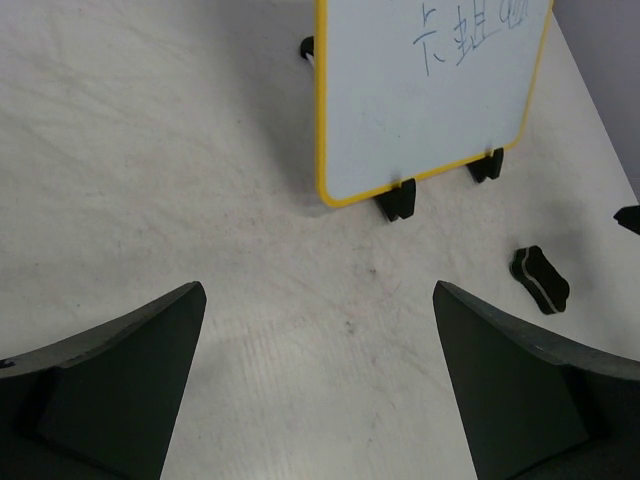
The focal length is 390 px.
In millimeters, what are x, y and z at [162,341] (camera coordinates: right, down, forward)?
(-46, 27, 111)

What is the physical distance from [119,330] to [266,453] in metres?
0.160

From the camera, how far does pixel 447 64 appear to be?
301 millimetres

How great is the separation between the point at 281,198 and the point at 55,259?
14.0 cm

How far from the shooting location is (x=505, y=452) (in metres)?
0.093

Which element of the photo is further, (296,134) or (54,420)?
(296,134)

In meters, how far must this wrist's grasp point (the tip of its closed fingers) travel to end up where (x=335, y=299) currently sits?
0.129

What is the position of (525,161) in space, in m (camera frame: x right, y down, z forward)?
(0.250, -0.105, 0.480)

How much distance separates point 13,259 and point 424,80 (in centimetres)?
27.9

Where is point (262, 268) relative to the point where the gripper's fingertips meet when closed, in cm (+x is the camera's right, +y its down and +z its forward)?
(-3.7, -0.3, 10.5)

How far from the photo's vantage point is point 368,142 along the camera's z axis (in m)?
0.271

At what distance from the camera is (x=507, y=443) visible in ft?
0.303

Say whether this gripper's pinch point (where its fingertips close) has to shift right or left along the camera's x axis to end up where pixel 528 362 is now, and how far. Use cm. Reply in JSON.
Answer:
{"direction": "right", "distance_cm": 4.5}

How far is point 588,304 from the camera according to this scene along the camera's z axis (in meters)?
0.461

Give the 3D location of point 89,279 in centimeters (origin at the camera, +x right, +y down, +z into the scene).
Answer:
(-12.1, 1.7, 20.2)

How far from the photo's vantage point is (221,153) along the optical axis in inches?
10.40

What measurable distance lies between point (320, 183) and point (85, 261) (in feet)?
0.464

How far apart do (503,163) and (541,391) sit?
426mm

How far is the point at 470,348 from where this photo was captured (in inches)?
4.53

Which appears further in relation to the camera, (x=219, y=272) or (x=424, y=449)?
(x=424, y=449)

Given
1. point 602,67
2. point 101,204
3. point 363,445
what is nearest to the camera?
point 101,204

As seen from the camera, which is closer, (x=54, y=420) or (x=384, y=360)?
(x=54, y=420)

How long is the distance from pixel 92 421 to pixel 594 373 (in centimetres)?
9.4

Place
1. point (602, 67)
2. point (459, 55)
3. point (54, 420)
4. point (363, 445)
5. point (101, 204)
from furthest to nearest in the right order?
point (602, 67) → point (459, 55) → point (363, 445) → point (101, 204) → point (54, 420)

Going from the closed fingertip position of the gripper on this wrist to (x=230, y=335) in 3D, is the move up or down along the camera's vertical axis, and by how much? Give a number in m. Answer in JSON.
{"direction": "down", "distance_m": 0.035}

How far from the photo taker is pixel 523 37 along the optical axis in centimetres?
36.7

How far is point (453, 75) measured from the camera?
1.027 feet
